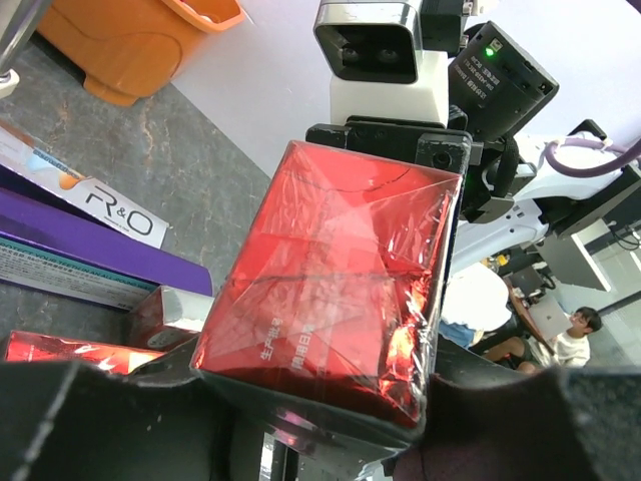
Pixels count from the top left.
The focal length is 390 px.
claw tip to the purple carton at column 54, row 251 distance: 238 mm
